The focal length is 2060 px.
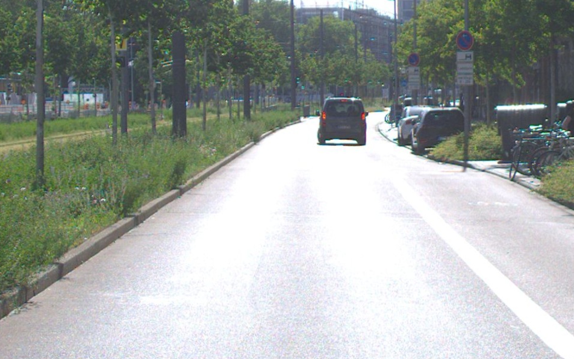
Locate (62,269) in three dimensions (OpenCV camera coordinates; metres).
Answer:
(-1.72, 0.69, 15.90)

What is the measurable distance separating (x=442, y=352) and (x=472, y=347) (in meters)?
0.43

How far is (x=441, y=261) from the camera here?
20.8 m

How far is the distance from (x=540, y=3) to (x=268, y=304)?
41.4 m

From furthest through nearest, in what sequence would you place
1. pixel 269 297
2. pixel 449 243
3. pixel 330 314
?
pixel 449 243
pixel 269 297
pixel 330 314

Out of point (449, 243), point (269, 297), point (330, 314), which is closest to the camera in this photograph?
point (330, 314)

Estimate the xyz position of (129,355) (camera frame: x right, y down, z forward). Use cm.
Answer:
(-96, 107, 1266)

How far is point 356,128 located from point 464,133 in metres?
14.5

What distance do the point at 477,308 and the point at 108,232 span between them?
22.3ft

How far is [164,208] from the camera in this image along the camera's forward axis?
2741cm

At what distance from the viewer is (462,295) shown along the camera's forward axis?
1710cm

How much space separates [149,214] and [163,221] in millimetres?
564

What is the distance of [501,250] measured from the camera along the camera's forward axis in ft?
74.6

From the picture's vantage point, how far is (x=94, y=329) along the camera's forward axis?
14097mm

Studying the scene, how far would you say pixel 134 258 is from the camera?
20.5 metres

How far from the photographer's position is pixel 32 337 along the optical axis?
13.6 meters

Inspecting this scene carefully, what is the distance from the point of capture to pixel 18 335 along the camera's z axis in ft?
44.4

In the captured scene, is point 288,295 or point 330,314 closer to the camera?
point 330,314

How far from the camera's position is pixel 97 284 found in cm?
1745

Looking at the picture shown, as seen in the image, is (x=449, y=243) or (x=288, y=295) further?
(x=449, y=243)

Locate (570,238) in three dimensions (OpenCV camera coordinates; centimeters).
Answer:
(344, 72, 2499)

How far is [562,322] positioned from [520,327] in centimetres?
66
